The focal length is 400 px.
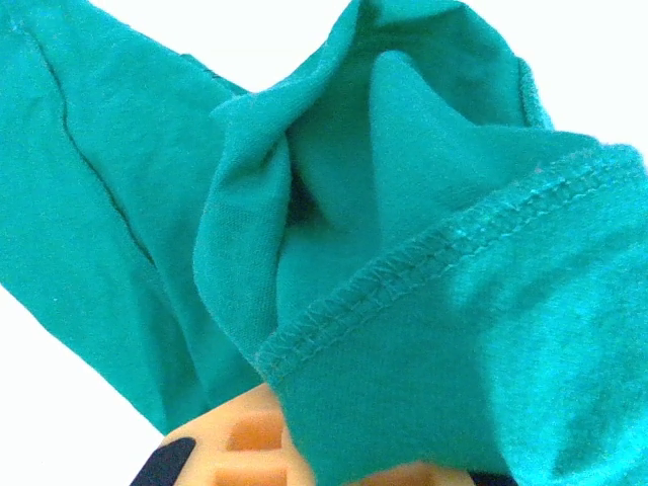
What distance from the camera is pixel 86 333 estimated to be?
0.562 ft

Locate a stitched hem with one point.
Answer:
[425, 265]

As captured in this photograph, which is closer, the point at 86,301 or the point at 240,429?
the point at 240,429

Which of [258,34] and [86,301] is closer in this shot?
[86,301]

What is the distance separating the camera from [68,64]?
190mm

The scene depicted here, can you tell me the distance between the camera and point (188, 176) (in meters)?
0.17

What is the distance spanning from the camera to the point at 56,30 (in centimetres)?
19.5

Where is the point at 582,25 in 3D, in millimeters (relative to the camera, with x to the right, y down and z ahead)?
(158, -130, 235)

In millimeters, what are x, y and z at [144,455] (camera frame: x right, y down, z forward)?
(-80, 96, 180)

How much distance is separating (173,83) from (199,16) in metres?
0.08

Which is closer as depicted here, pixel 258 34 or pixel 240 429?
pixel 240 429

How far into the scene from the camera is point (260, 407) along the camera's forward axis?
73 mm

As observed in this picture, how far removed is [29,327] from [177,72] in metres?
0.14

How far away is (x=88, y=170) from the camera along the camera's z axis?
17.8 cm

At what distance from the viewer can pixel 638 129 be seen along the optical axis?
0.719 ft

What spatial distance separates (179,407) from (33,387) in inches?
3.34

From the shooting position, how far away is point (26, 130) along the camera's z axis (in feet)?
0.62

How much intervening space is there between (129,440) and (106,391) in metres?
0.03
